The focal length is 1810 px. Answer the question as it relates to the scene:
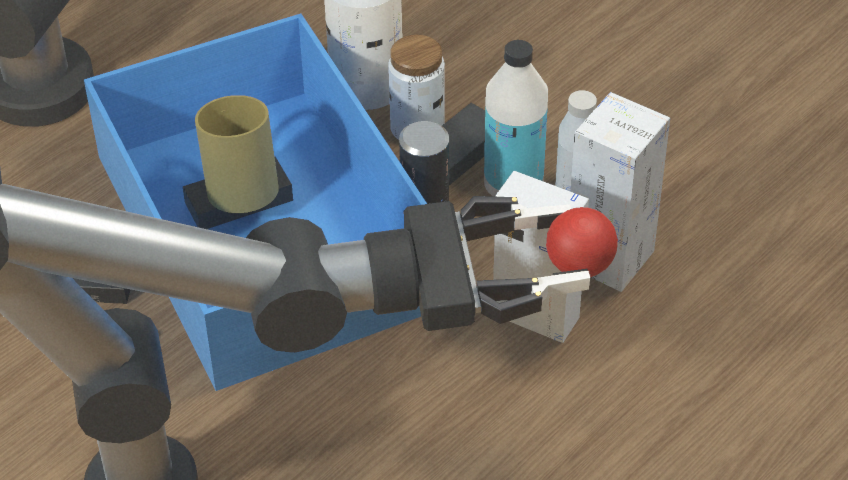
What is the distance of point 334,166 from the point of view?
206.9cm

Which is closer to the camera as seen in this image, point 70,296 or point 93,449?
point 70,296

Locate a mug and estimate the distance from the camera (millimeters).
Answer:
(237, 153), 1916 millimeters

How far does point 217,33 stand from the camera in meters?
2.235

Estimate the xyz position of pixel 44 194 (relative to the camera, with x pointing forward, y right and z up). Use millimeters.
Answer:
(1476, -310, 37)

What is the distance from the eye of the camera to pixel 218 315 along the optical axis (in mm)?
1774

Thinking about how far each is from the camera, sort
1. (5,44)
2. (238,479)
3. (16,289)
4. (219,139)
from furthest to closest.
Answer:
(5,44) > (219,139) > (238,479) > (16,289)

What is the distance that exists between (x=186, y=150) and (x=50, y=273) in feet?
2.015

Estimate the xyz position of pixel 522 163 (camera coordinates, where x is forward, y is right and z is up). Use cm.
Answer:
(198.6, 10.8, 8.4)

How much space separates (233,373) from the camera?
72.62 inches

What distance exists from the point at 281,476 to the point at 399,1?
587 millimetres

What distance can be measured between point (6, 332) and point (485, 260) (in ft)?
1.695

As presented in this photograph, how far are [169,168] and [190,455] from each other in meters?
0.432

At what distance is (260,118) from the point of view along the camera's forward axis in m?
1.966

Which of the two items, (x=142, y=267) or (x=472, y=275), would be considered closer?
(x=142, y=267)

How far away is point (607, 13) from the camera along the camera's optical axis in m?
2.254

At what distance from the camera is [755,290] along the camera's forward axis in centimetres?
193.8

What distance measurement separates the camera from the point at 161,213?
2.021 metres

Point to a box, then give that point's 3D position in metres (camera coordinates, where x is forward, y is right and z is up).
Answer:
[622,178], at (1.821, 0.200, 0.062)
